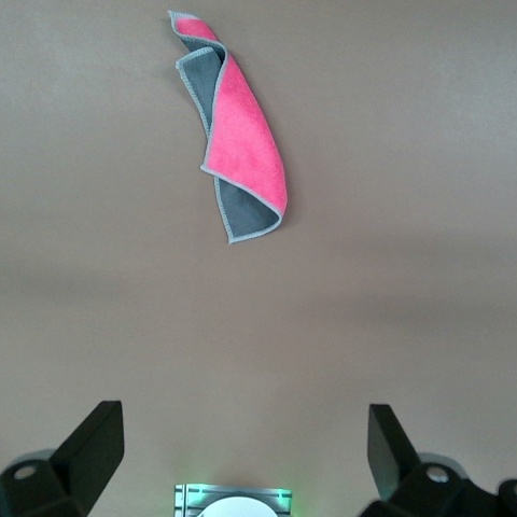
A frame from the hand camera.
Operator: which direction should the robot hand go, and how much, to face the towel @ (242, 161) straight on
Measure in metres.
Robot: Left: 0.029 m, up: 0.141 m.
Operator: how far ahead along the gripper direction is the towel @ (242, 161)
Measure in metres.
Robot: Approx. 0.377 m.
